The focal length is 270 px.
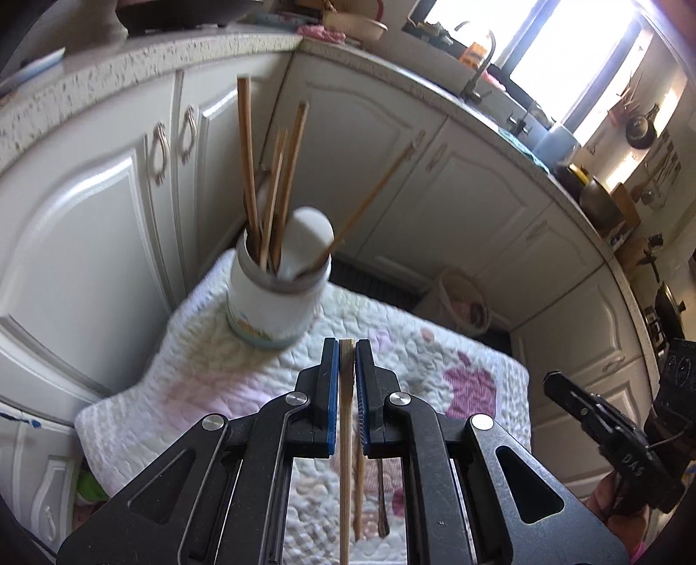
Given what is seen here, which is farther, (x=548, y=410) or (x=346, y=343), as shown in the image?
(x=548, y=410)

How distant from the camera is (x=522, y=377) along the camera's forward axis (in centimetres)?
43.8

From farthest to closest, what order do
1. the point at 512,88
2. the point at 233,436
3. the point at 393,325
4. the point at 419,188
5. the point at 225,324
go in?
the point at 512,88 → the point at 419,188 → the point at 393,325 → the point at 225,324 → the point at 233,436

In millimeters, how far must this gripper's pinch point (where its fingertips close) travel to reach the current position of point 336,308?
235

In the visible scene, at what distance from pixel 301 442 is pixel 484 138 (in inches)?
31.04

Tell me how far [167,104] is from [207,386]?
0.37 m

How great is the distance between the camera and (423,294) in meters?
1.10

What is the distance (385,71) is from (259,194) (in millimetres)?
566

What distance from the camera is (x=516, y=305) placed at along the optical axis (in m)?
1.07

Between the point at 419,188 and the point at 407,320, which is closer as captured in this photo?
the point at 407,320

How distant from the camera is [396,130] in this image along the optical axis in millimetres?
653

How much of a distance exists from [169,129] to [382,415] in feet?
1.45

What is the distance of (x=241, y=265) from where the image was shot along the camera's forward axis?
0.712 ft

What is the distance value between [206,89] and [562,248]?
1.18m

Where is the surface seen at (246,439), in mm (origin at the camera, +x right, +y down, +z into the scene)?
(-28, 44, 64)

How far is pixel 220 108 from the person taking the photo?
0.39 meters

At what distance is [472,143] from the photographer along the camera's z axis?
62.0 cm

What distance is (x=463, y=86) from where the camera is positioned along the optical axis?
852mm

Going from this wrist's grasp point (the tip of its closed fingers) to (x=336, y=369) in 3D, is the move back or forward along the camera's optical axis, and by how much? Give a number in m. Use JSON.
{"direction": "back", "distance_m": 0.029}

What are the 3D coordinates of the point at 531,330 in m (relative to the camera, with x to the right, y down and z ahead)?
(0.938, 0.229, 1.091)

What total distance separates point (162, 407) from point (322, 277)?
0.22 metres

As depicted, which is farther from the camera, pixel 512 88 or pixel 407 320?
pixel 512 88

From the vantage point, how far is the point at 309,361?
12.21 inches

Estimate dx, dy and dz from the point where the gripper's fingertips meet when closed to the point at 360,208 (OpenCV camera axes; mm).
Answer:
(14, -98, 88)

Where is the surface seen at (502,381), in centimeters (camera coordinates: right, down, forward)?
(29.0, 17.7, 40.7)

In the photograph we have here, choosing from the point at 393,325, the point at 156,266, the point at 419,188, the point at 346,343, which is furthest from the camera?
the point at 419,188

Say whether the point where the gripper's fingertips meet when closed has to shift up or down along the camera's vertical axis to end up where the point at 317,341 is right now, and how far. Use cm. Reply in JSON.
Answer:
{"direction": "down", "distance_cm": 3.6}
